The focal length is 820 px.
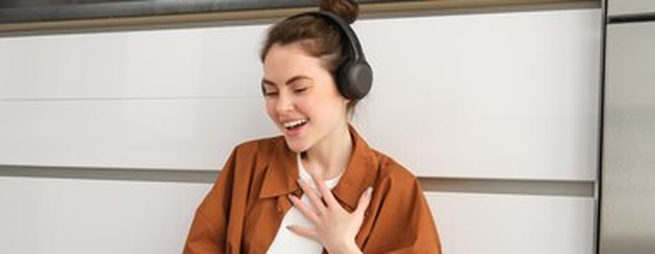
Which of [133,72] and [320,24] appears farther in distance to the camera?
[133,72]

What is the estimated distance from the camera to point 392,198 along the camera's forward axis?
3.93ft

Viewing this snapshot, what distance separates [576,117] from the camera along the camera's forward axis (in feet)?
4.15

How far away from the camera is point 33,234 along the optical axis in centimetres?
169

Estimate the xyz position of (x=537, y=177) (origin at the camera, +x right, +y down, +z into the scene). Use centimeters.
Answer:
(34, 8, 129)

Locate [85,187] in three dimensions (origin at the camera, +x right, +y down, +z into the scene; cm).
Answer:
(-48, 12, 165)

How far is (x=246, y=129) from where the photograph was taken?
1.50 meters

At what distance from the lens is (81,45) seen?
165 cm

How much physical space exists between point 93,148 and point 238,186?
48cm

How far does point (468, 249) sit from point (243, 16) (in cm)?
59

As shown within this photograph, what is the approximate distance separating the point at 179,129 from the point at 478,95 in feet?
1.87

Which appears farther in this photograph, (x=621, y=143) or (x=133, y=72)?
(x=133, y=72)

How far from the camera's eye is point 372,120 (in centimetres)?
141

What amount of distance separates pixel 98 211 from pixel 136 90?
25 cm

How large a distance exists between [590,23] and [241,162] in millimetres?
591

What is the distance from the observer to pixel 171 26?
1.60 meters

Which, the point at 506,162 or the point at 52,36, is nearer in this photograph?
the point at 506,162

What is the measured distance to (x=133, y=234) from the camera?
1.60m

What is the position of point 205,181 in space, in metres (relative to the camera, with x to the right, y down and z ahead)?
(-0.23, 0.10, 1.55)

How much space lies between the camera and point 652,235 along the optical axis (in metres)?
1.17

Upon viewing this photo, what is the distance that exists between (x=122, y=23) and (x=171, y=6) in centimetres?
13
